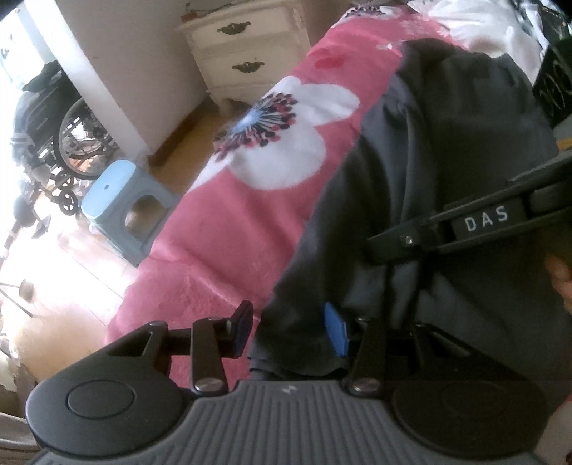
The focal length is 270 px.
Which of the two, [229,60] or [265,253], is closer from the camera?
[265,253]

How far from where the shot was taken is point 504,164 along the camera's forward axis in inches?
7.01

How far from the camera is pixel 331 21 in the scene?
781 millimetres

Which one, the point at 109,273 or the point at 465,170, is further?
the point at 109,273

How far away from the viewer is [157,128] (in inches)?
42.29

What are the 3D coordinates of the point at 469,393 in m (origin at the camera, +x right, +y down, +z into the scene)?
(0.046, 0.038, 0.048)

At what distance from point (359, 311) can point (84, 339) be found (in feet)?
3.42

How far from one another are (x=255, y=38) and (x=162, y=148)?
0.69m

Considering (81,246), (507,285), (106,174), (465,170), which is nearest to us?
(507,285)

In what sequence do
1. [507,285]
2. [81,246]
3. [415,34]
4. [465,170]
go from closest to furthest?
[507,285] < [465,170] < [415,34] < [81,246]

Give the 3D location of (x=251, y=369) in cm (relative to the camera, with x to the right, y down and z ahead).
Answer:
(-2.2, 7.6, 14.8)

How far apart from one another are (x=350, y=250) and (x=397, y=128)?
119 mm

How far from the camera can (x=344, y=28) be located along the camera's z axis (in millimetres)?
430

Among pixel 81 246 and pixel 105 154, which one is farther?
pixel 105 154

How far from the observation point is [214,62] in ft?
3.05

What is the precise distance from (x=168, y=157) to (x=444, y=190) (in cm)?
127.6

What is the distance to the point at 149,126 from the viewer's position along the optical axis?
103.3 cm

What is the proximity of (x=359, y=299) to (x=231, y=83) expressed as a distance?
3.869 feet

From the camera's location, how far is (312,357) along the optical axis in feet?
0.47

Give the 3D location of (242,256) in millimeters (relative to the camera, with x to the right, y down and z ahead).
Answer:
(-33, 10, 195)

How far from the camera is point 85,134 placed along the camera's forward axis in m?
1.11

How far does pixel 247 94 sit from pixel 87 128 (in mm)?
925

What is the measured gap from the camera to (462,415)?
41mm
